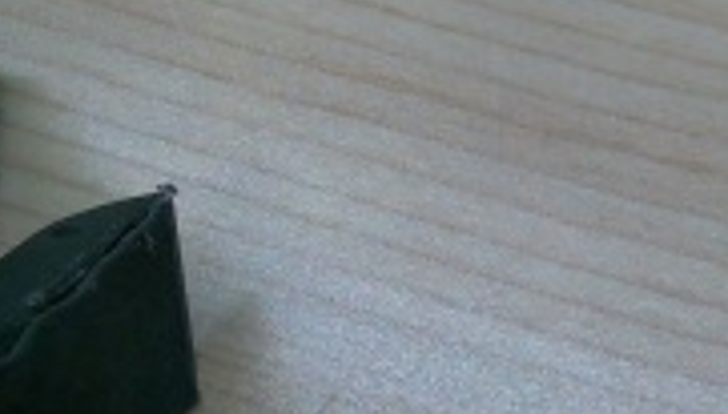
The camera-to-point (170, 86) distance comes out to 12.0 centimetres.
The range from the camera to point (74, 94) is 12.2 centimetres.
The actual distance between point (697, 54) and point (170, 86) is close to 6.9 centimetres.
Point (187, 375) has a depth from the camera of 9.7 centimetres.
